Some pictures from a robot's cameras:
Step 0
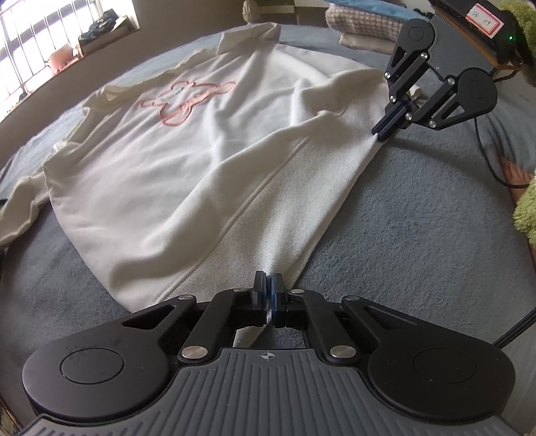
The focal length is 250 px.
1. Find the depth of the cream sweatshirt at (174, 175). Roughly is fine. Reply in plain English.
It's roughly 23 cm from the lens.
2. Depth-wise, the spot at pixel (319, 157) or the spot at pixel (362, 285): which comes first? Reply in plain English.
The spot at pixel (362, 285) is nearer the lens.
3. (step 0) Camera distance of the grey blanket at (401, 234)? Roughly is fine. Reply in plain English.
Maybe 17 cm.
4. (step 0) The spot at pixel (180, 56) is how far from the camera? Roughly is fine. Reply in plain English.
Estimated at 58 cm.
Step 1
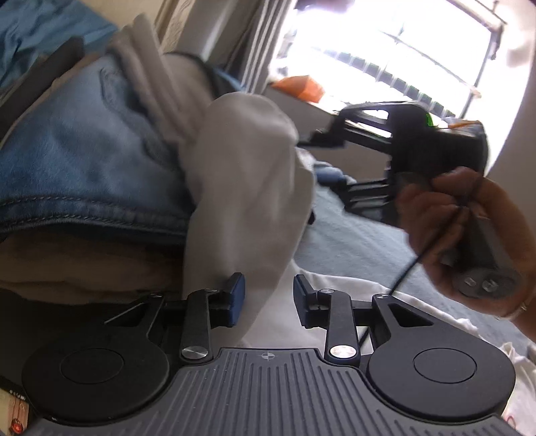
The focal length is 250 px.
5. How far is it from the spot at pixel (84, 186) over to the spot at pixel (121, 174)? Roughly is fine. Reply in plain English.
Best guess: 3 cm.
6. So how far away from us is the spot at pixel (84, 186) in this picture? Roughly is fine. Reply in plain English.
Looks like 10 cm.
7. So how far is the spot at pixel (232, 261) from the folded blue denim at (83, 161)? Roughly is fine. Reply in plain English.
My estimate is 10 cm.
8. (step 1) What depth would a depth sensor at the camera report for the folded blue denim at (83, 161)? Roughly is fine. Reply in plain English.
Somewhere near 10 cm.
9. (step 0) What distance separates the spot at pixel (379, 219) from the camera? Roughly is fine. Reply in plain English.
Around 18 cm.
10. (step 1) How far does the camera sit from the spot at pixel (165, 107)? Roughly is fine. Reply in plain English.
The spot at pixel (165, 107) sits about 18 cm away.
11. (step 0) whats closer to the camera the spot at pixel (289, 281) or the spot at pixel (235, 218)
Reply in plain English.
Pretty sure it's the spot at pixel (289, 281).
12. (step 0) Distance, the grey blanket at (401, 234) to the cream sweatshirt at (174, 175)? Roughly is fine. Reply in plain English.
I get 21 cm.
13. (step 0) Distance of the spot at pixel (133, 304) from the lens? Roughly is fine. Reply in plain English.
It's about 15 cm away.
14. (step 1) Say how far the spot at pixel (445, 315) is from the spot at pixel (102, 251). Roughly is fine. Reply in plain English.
40 cm or so.
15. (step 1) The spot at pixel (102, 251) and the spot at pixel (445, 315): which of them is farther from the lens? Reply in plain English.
That would be the spot at pixel (445, 315).
